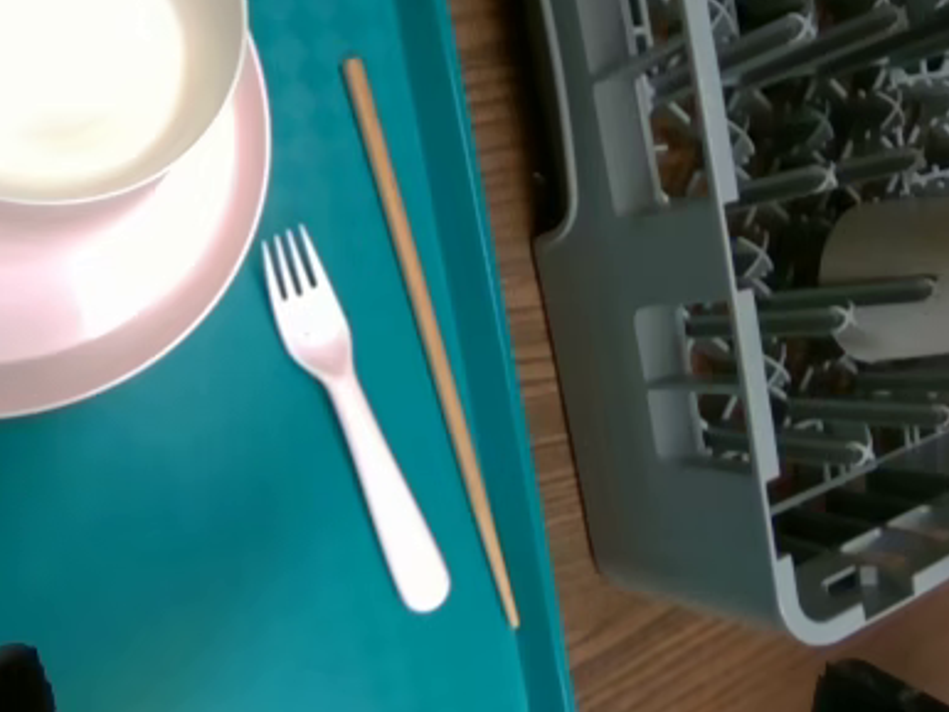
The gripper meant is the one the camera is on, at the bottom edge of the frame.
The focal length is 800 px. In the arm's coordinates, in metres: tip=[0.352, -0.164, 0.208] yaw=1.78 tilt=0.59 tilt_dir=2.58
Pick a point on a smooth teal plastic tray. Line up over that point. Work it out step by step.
Smooth teal plastic tray: pixel (126, 530)
Going straight down, the gripper lands at: (178, 475)
Offset right in the picture ~ -0.017 m
Offset up in the picture ~ -0.019 m
Picture right, in the arm's axes = (cos(yaw), sin(yaw)) = (cos(1.78), sin(1.78)) = (-0.208, 0.978)
Picture up, in the arm's axes = (-sin(yaw), cos(yaw)) = (-0.978, -0.208)
Move = offset right * picture right + offset up * picture up = -0.017 * (-0.208, 0.978) + (-0.019) * (-0.978, -0.208) = (0.022, -0.013) m
Goal = tip + move = (0.352, -0.164) + (0.022, -0.013) = (0.374, -0.177) m
Length of the move = sqrt(0.022**2 + (-0.013)**2) = 0.026 m
Lined up already (within 0.02 m)? 0.026 >= 0.02, so no
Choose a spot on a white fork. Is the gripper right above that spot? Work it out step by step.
White fork: pixel (314, 328)
Going straight down, the gripper lands at: (178, 475)
Offset right in the picture ~ 0.047 m
Offset up in the picture ~ 0.053 m
Picture right, in the arm's axes = (cos(yaw), sin(yaw)) = (cos(1.78), sin(1.78)) = (-0.208, 0.978)
Picture up, in the arm's axes = (-sin(yaw), cos(yaw)) = (-0.978, -0.208)
Move = offset right * picture right + offset up * picture up = 0.047 * (-0.208, 0.978) + 0.053 * (-0.978, -0.208) = (-0.062, 0.035) m
Goal = tip + move = (0.352, -0.164) + (-0.062, 0.035) = (0.290, -0.129) m
Length of the move = sqrt((-0.062)**2 + 0.035**2) = 0.071 m
Lined up (within 0.02 m)? 0.071 >= 0.02, so no
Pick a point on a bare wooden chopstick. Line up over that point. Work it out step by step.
Bare wooden chopstick: pixel (363, 97)
Going straight down, the gripper lands at: (178, 475)
Offset right in the picture ~ 0.066 m
Offset up in the picture ~ 0.141 m
Picture right, in the arm's axes = (cos(yaw), sin(yaw)) = (cos(1.78), sin(1.78)) = (-0.208, 0.978)
Picture up, in the arm's axes = (-sin(yaw), cos(yaw)) = (-0.978, -0.208)
Move = offset right * picture right + offset up * picture up = 0.066 * (-0.208, 0.978) + 0.141 * (-0.978, -0.208) = (-0.152, 0.035) m
Goal = tip + move = (0.352, -0.164) + (-0.152, 0.035) = (0.200, -0.129) m
Length of the move = sqrt((-0.152)**2 + 0.035**2) = 0.156 m
Lined up already (within 0.02 m)? 0.156 >= 0.02, so no
